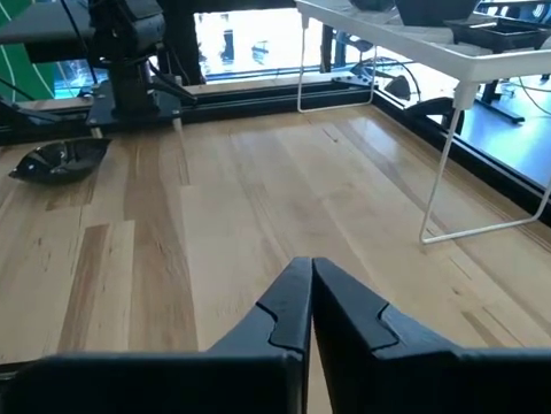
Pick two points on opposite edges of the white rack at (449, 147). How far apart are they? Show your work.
True size ≈ 16.1 cm
Endpoints: (437, 241), (463, 44)
Size in pixels = √((463 - 437)² + (241 - 44)²) = 199 px
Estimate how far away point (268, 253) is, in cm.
31.2
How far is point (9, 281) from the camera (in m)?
0.286
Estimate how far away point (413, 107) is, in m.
0.515
